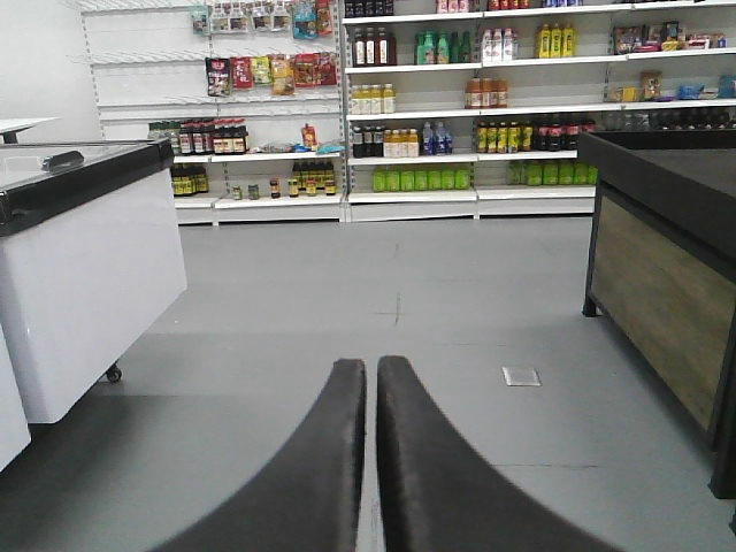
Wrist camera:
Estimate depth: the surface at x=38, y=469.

Roughly 1.59 meters

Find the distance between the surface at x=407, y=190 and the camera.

Roughly 4.03 meters

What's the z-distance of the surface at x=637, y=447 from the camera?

Roughly 1.56 meters

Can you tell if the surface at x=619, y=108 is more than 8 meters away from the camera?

No

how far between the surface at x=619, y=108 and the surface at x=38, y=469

Roughly 3.69 meters

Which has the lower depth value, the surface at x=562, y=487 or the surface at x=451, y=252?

The surface at x=562, y=487

